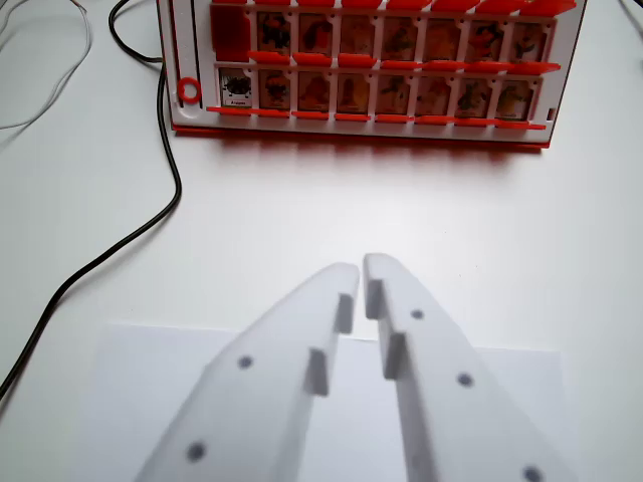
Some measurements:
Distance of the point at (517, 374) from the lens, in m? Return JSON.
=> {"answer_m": 0.21}
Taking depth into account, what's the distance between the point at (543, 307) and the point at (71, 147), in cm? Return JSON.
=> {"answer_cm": 38}
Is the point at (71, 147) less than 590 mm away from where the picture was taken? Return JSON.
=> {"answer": true}
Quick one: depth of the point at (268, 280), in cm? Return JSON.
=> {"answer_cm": 24}
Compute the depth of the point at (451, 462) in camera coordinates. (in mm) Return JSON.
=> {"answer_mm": 48}
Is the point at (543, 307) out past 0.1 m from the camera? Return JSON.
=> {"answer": true}
